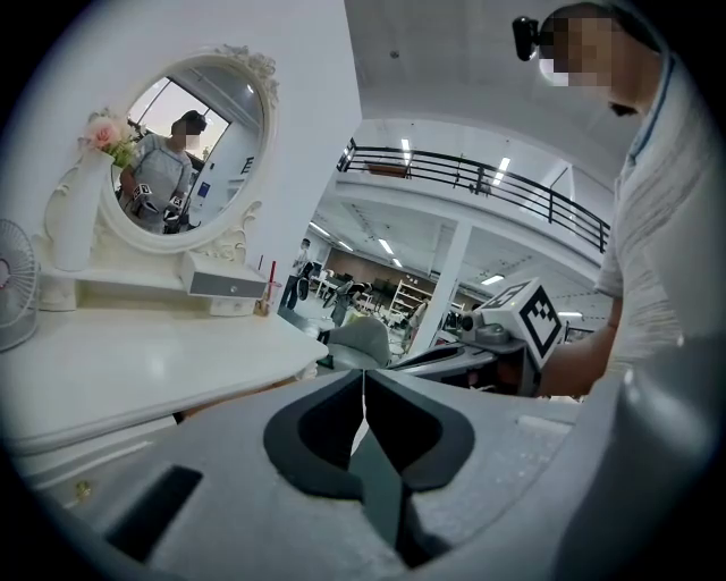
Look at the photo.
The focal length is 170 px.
I need to know which of the spot at x=305, y=396 and the spot at x=414, y=243 is farther from the camera. -> Looks like the spot at x=414, y=243.
Which is the more faraway one, the spot at x=363, y=139 or the spot at x=496, y=167? -> The spot at x=363, y=139 is further away.
Can you tell me which is farther away, the spot at x=470, y=316 or the spot at x=448, y=203? -> the spot at x=448, y=203
depth of the spot at x=522, y=244
Round it. -> Depth: 7 feet.
what is distance between the spot at x=305, y=396 and the spot at x=496, y=167
Round it. -> roughly 14 feet
